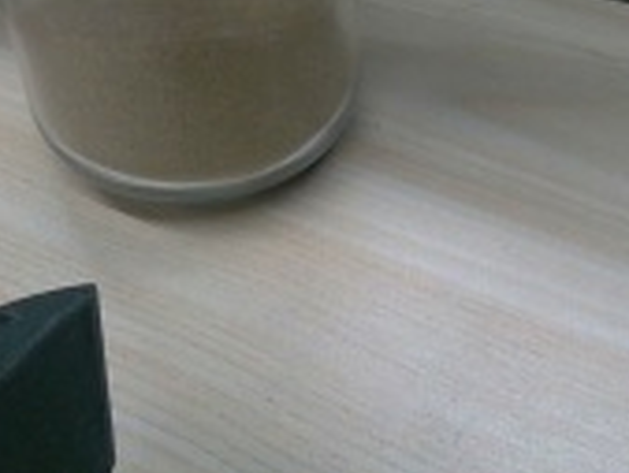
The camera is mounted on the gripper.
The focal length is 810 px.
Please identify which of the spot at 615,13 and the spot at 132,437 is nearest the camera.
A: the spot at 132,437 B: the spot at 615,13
A
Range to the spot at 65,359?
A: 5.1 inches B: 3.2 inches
B
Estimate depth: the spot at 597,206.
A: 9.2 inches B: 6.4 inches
A
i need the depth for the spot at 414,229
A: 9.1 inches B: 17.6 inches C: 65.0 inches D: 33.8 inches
A
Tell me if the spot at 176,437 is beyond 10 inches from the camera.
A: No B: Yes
A
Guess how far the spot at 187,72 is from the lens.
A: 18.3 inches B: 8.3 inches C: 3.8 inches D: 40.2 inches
B
